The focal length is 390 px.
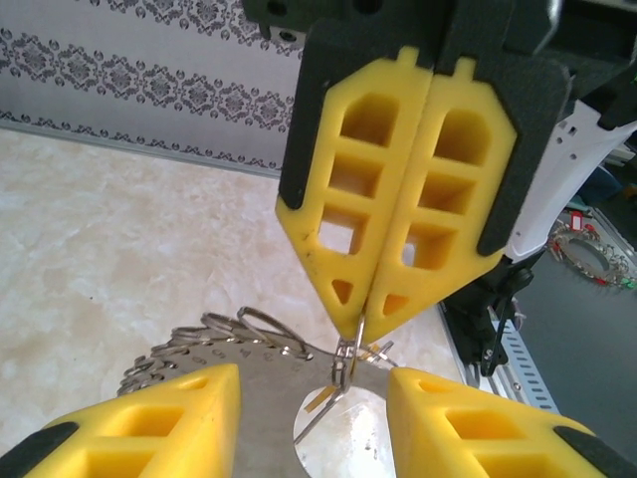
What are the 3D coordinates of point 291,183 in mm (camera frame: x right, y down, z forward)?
(-4, -13, 84)

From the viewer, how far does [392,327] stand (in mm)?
92

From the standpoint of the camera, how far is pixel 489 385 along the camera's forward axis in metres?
0.495

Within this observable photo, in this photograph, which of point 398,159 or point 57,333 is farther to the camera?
point 57,333

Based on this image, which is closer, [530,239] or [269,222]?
[530,239]

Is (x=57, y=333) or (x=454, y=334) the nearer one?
(x=57, y=333)

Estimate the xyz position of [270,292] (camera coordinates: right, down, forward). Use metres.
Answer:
(-0.053, 0.064, 0.500)

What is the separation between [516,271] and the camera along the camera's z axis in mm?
472

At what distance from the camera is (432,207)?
3.68 inches

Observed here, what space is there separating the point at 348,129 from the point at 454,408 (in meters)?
0.061

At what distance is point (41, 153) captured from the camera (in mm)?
552

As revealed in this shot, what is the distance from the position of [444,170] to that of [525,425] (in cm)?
4.9

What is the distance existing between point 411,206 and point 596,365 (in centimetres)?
66.5

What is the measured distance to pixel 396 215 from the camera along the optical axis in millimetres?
84

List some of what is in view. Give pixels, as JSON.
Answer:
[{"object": "keyring", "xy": [236, 330]}]

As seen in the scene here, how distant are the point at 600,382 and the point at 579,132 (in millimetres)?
411

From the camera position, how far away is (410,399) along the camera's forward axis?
75mm

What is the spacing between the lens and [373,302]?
9.0cm
